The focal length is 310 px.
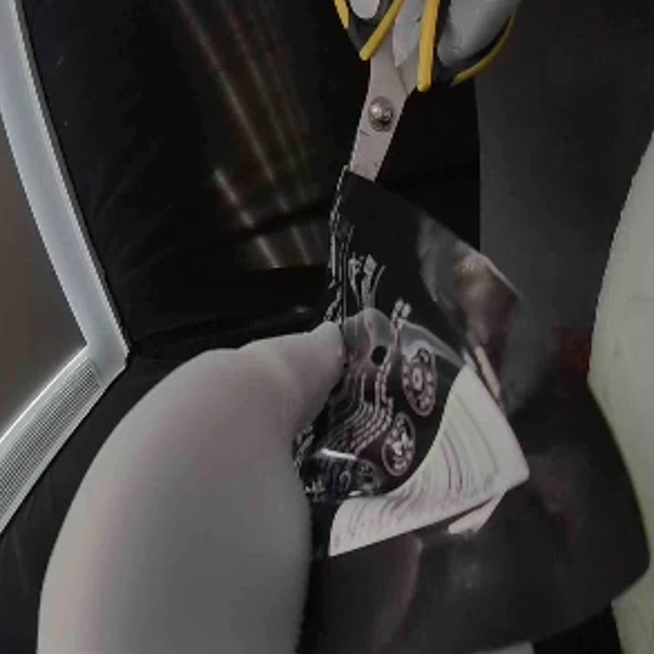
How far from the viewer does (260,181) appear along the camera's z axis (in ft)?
3.870

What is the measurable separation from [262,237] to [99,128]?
91.6cm

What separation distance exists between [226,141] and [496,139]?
3.299 feet

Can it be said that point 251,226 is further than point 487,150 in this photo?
Yes

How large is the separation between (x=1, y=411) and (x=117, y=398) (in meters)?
0.633

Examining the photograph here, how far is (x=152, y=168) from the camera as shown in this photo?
1.187m

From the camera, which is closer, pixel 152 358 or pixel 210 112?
pixel 210 112

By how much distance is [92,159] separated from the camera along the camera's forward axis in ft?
3.813

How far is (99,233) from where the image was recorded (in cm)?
134.5

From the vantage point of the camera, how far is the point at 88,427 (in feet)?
3.823

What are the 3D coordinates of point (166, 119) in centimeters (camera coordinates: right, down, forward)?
(-63.0, -74.0, 109.2)

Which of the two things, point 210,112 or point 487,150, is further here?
point 210,112

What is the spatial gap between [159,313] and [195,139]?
80.0 centimetres

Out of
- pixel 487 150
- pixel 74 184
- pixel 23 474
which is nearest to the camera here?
pixel 487 150

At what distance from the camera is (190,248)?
52.76 inches

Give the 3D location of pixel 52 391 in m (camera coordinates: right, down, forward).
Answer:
(-1.389, 0.195, 1.119)

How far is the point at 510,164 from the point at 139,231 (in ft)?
4.940

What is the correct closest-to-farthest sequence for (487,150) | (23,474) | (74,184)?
(487,150), (23,474), (74,184)

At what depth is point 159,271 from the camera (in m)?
1.412

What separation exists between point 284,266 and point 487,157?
0.942 meters

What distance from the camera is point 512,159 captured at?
431 millimetres

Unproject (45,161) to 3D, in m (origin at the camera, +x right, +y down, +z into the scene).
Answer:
(-1.326, -0.764, 1.046)

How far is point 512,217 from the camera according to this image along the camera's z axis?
18.45 inches
